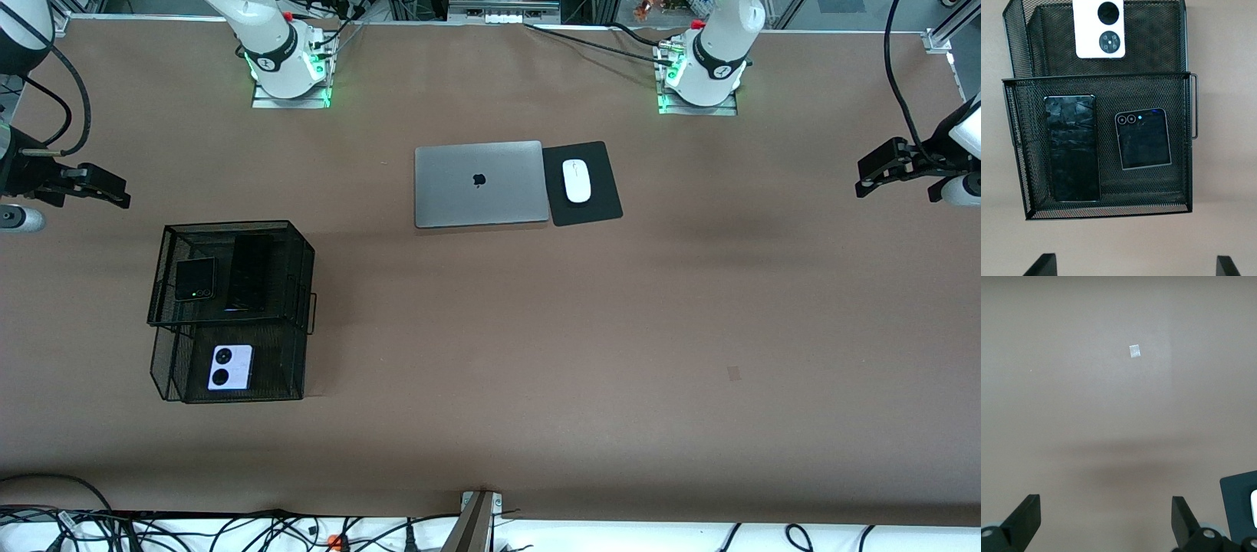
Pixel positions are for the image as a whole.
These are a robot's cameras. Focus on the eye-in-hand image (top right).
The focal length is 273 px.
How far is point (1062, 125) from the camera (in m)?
0.379
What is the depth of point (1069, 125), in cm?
38.0
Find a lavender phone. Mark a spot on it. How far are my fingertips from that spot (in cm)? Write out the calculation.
Where the fingertips would meet: pixel (1138, 262), depth ≈ 16.4 cm
Lavender phone: pixel (1099, 27), depth ≈ 39.9 cm
Forward = object depth - fingertip depth = 39.9 - 16.4 = 23.5 cm
Right of the fingertips ≈ -7.4 cm
Down from the fingertips ≈ -26.1 cm
Straight-line distance = √(forward² + right² + down²) = √(23.5² + (-7.4)² + (-26.1)²) = 35.9 cm
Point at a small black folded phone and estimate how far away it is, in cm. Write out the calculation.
Location: (1142, 138)
Edge pixels: (1140, 110), (1146, 166)
Size in pixels = √((1146 - 1140)² + (166 - 110)²) = 56 px
Real size ≈ 7.9 cm
Depth = focal length · real size / size in pixels = 273 · 7.9 / 56 = 38.5 cm
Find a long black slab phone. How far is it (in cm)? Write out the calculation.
Location: (1073, 148)
Edge pixels: (1069, 95), (1074, 201)
Size in pixels = √((1074 - 1069)² + (201 - 95)²) = 106 px
Real size ≈ 15.4 cm
Depth = focal length · real size / size in pixels = 273 · 15.4 / 106 = 39.7 cm
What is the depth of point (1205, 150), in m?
0.534
